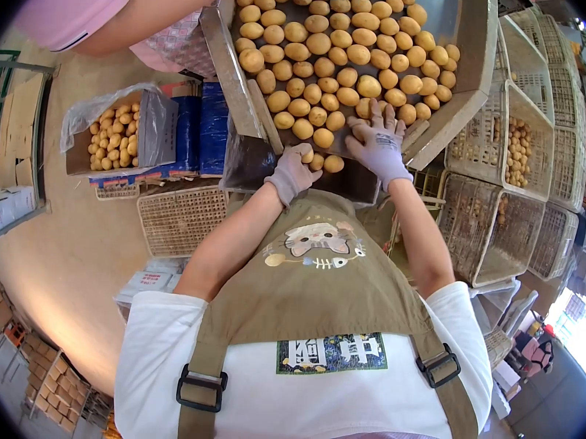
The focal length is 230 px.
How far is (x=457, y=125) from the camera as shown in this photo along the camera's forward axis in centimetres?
34.2

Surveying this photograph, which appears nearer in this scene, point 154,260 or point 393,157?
point 393,157

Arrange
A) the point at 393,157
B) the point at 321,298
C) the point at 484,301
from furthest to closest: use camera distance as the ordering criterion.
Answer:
1. the point at 484,301
2. the point at 393,157
3. the point at 321,298

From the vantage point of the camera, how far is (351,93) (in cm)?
39.8

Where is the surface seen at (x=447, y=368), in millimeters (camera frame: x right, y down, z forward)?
(145, 142, 142)

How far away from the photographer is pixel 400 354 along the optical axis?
17.0cm

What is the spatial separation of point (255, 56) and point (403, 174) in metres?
0.33

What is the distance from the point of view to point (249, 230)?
0.37 meters

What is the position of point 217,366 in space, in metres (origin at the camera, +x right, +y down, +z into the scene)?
(-0.063, 0.122, 0.152)

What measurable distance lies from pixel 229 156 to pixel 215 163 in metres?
0.34

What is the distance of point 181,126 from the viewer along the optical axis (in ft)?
2.65

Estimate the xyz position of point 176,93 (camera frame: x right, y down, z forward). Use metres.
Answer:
(-0.482, -0.519, 0.737)

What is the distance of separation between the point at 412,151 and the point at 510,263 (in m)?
0.97

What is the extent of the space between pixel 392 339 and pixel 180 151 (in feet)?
3.10

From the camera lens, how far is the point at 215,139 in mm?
788

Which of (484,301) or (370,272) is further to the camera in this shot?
(484,301)

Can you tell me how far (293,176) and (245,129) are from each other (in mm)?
121

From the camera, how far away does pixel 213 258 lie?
319 mm

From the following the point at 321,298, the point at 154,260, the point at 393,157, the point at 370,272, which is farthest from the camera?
the point at 154,260

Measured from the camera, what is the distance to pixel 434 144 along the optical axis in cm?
36.9

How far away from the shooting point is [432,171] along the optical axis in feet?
2.67

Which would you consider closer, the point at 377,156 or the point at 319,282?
the point at 319,282

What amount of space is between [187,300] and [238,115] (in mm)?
297
